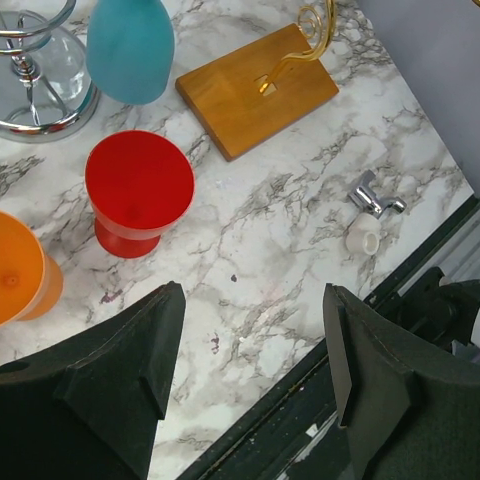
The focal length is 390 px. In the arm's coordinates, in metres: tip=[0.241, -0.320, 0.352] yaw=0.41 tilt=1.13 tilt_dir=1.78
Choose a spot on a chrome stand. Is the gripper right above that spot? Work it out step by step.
Chrome stand: pixel (19, 80)
Spot straight below the gripper: (151, 318)
Gap right in the picture ≈ -0.158 m
Gap up in the picture ≈ 0.251 m
Picture right, in the arm's axes = (cos(yaw), sin(yaw)) = (cos(0.41), sin(0.41)) = (0.917, 0.399)
Picture up, in the arm's axes = (-sin(yaw), cos(yaw)) = (-0.399, 0.917)
Move = gap right * picture right + gap up * picture up = -0.158 * (0.917, 0.399) + 0.251 * (-0.399, 0.917) = (-0.245, 0.167) m
New position = tip + move = (0.241, -0.320) + (-0.245, 0.167) = (-0.004, -0.153) m
Distance to move = sqrt((-0.245)^2 + 0.167^2) = 0.297 m
Lined up (within 0.02 m)? 0.297 >= 0.02, so no
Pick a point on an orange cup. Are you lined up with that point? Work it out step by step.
Orange cup: pixel (3, 280)
Spot straight below the gripper: (151, 318)
Gap right in the picture ≈ -0.139 m
Gap up in the picture ≈ 0.030 m
Picture right, in the arm's axes = (cos(yaw), sin(yaw)) = (cos(0.41), sin(0.41)) = (0.917, 0.399)
Picture up, in the arm's axes = (-sin(yaw), cos(yaw)) = (-0.399, 0.917)
Move = gap right * picture right + gap up * picture up = -0.139 * (0.917, 0.399) + 0.030 * (-0.399, 0.917) = (-0.139, -0.028) m
New position = tip + move = (0.241, -0.320) + (-0.139, -0.028) = (0.102, -0.348) m
Distance to move = sqrt((-0.139)^2 + (-0.028)^2) = 0.142 m
Lined up (within 0.02 m)? 0.142 >= 0.02, so no
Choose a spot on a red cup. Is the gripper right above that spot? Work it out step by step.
Red cup: pixel (139, 177)
Spot straight below the gripper: (151, 318)
Gap right in the picture ≈ -0.033 m
Gap up in the picture ≈ 0.109 m
Picture right, in the arm's axes = (cos(yaw), sin(yaw)) = (cos(0.41), sin(0.41)) = (0.917, 0.399)
Picture up, in the arm's axes = (-sin(yaw), cos(yaw)) = (-0.399, 0.917)
Move = gap right * picture right + gap up * picture up = -0.033 * (0.917, 0.399) + 0.109 * (-0.399, 0.917) = (-0.074, 0.087) m
New position = tip + move = (0.241, -0.320) + (-0.074, 0.087) = (0.167, -0.233) m
Distance to move = sqrt((-0.074)^2 + 0.087^2) = 0.114 m
Lined up (within 0.02 m)? 0.114 >= 0.02, so no
